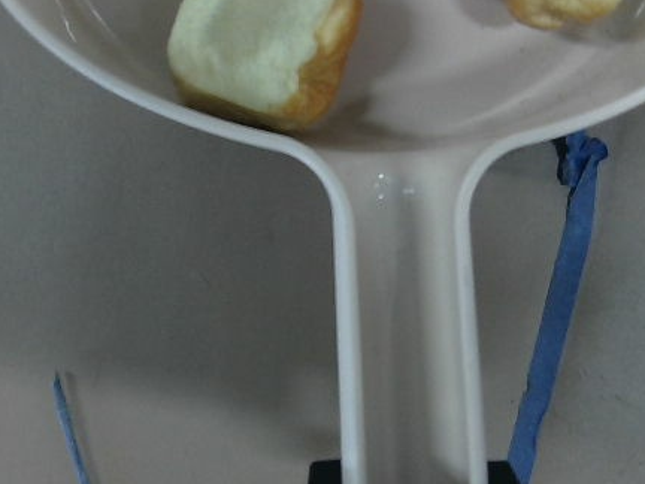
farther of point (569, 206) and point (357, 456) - Point (569, 206)
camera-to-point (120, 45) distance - 20.7 cm
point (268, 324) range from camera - 24.3 cm
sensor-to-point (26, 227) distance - 24.3 cm
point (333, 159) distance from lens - 15.6 cm
